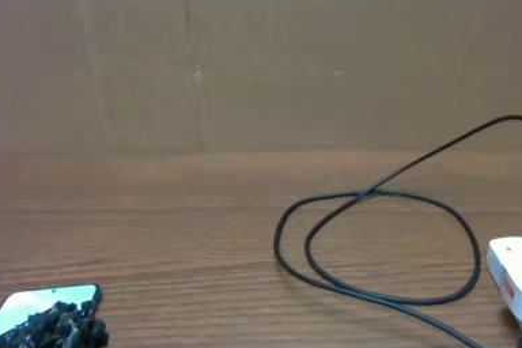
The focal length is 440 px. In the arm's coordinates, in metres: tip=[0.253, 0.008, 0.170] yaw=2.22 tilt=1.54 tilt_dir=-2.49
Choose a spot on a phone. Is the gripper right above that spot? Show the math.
Phone: at (33, 302)
Going straight down, the gripper lands: below the picture
Gap right in the picture ≈ -0.231 m
Gap up in the picture ≈ 0.197 m
Picture right, in the arm's axes = (cos(yaw), sin(yaw)) = (cos(2.22), sin(2.22)) = (-0.605, 0.797)
Picture up, in the arm's axes = (-sin(yaw), cos(yaw)) = (-0.797, -0.605)
Move = gap right × picture right + gap up × picture up = -0.231 × (-0.605, 0.797) + 0.197 × (-0.797, -0.605) = (-0.017, -0.303) m
Goal = tip + move = (0.253, 0.008) + (-0.017, -0.303) = (0.236, -0.295) m
Length of the move = √((-0.017)² + (-0.303)²) = 0.303 m
Lined up (within 0.02 m)? 0.303 ≥ 0.02, so no
